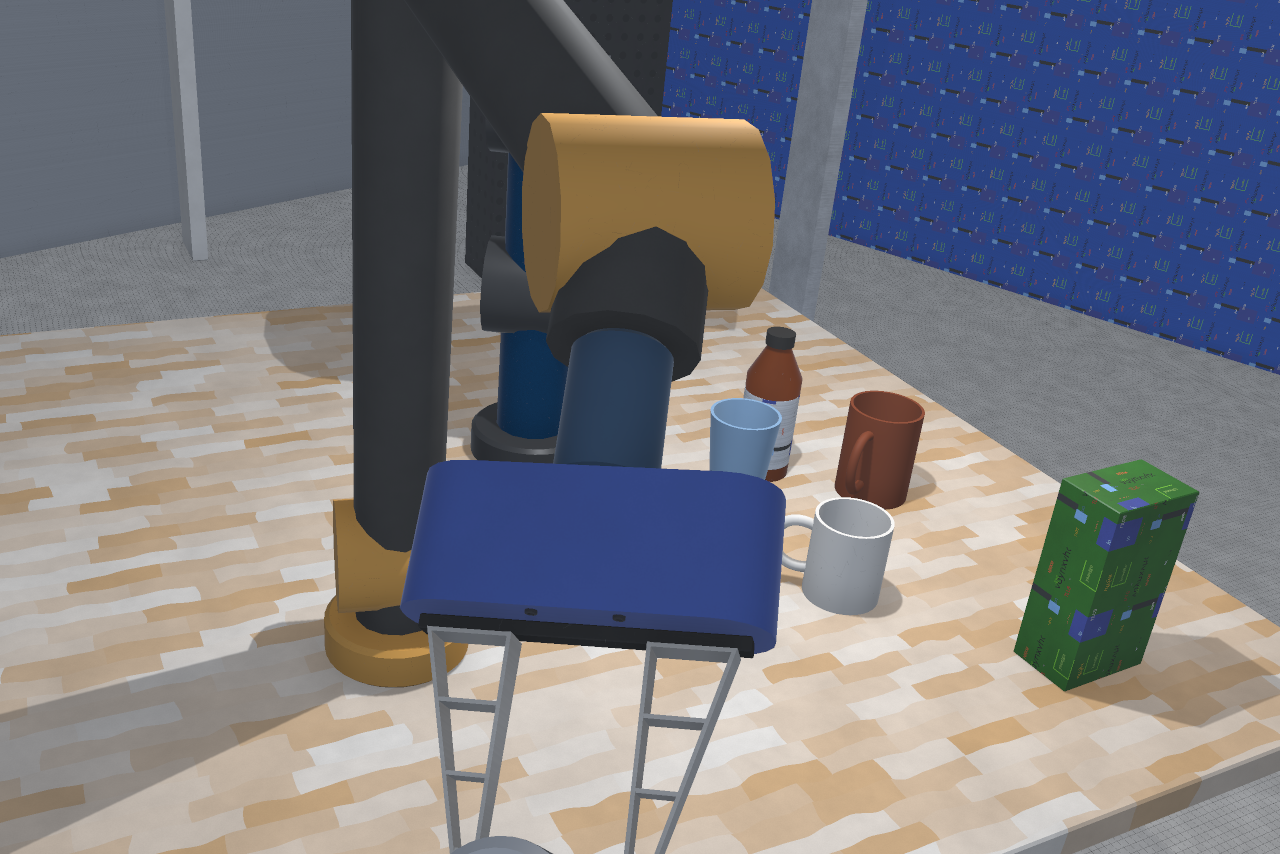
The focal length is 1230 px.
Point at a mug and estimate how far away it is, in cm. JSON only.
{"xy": [879, 448], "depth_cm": 124.1}
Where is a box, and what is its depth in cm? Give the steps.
Pixel: (1103, 572)
Endpoints: (1061, 688), (1140, 459)
Apparent size = sqrt((1140 - 1061)^2 + (688 - 459)^2) = 242 px
True size: about 20.1 cm
Depth = focal length * true size / apparent size = 1230 * 20.1 / 242 = 102.2 cm
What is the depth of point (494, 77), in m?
0.586
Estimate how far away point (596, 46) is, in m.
0.593
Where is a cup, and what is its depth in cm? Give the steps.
Pixel: (743, 442)
Endpoints: (710, 431), (774, 442)
Apparent size = sqrt((774 - 710)^2 + (442 - 431)^2) = 65 px
True size: about 6.3 cm
Depth = focal length * true size / apparent size = 1230 * 6.3 / 65 = 119.2 cm
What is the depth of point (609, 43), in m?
3.949
